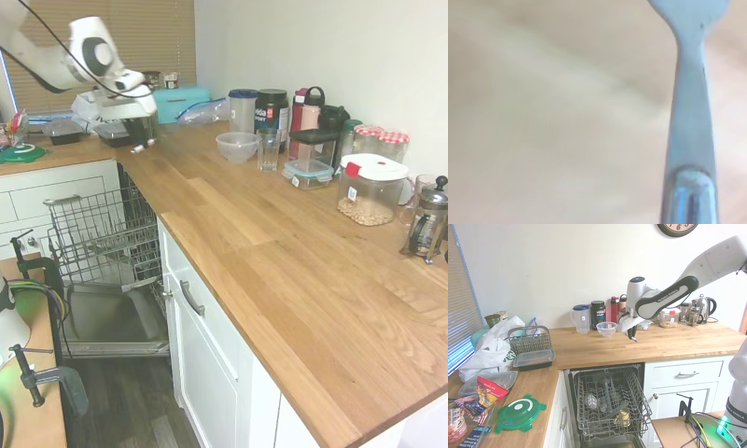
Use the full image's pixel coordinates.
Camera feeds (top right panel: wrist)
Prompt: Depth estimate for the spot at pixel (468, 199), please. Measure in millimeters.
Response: 310 mm

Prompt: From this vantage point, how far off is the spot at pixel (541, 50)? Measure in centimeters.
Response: 32.8 cm

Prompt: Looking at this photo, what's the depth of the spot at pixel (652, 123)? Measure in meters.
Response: 0.333 m

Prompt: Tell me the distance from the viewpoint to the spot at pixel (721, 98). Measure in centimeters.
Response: 33.8 cm

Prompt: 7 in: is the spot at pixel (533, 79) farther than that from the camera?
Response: Yes

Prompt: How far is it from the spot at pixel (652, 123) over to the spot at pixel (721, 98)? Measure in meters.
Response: 0.039 m

